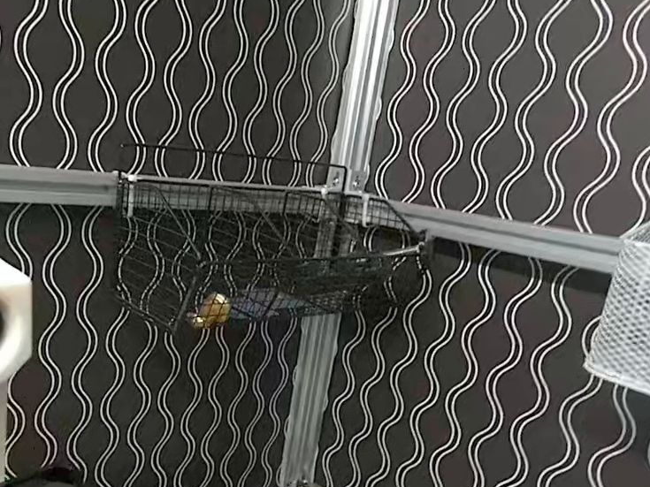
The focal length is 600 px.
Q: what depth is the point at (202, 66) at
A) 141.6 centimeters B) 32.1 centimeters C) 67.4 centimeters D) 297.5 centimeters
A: C
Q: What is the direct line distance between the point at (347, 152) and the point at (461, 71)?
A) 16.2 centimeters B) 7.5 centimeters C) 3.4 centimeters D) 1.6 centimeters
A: A
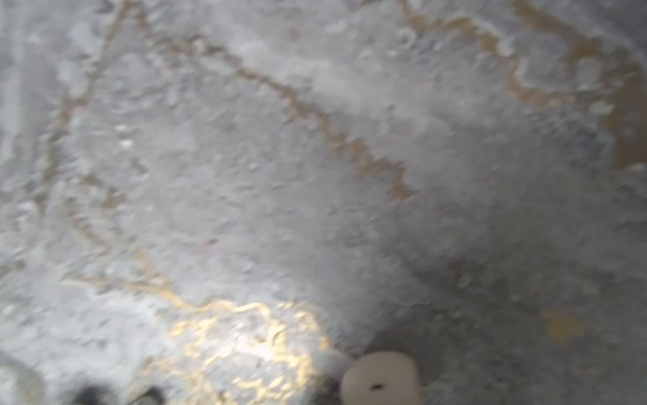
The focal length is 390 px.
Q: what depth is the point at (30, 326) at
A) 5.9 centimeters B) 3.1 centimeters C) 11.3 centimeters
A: C
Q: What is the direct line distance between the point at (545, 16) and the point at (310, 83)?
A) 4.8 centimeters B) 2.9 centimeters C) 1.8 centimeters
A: A
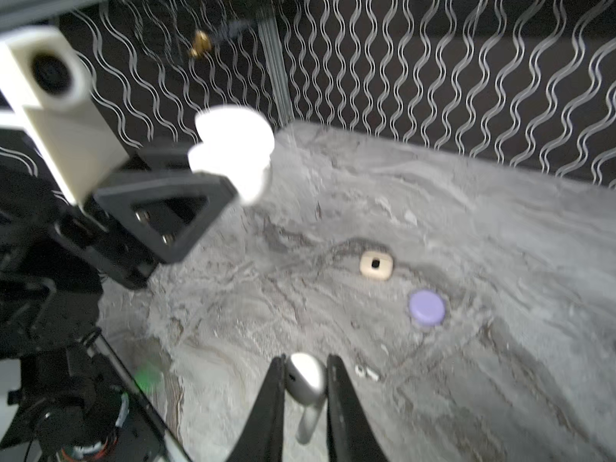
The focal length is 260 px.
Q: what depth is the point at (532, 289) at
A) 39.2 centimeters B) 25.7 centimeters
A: A
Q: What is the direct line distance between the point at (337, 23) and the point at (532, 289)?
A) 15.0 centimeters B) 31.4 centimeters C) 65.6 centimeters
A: C
